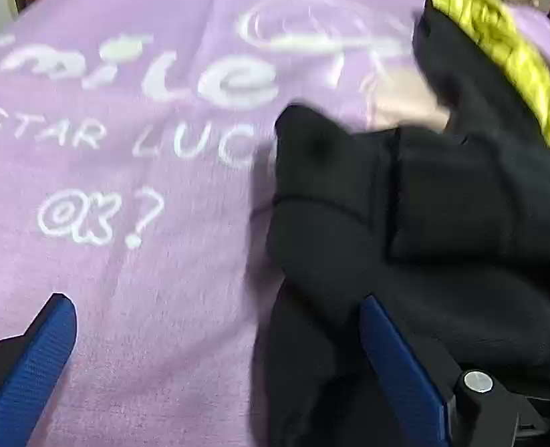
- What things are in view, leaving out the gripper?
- black garment, purple printed sheet, yellow patterned fabric
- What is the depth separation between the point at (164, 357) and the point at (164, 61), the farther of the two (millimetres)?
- Roughly 112 mm farther from the camera.
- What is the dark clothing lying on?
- a purple sheet with white lettering
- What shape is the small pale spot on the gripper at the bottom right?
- round
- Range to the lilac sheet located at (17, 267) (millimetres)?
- Looks like 149 mm.
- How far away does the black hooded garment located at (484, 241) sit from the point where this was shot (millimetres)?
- I'd estimate 141 mm.
